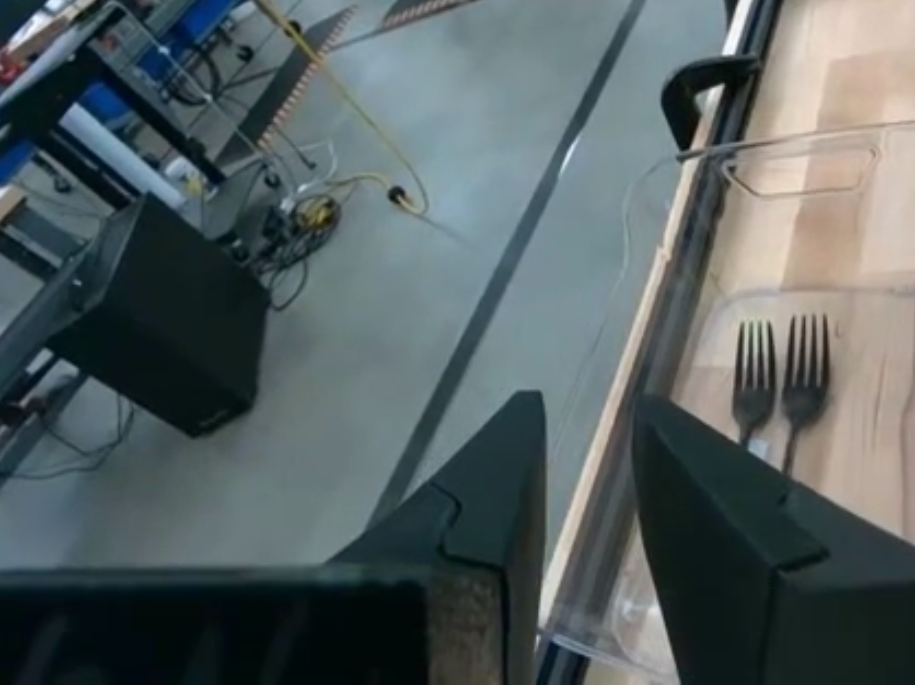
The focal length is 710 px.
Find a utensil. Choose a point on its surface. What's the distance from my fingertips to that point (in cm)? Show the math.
Where the fingertips would meet: at (590, 421), depth ≈ 11.0 cm
Utensil: at (754, 364), depth ≈ 39.6 cm
Forward = object depth - fingertip depth = 39.6 - 11.0 = 28.6 cm
Right of the fingertips ≈ 11.8 cm
Down from the fingertips ≈ 1.8 cm
Distance = √(forward² + right² + down²) = √(28.6² + 11.8² + 1.8²) = 31.0 cm
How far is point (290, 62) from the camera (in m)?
4.351
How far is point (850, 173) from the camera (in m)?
0.457
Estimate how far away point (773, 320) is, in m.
0.410
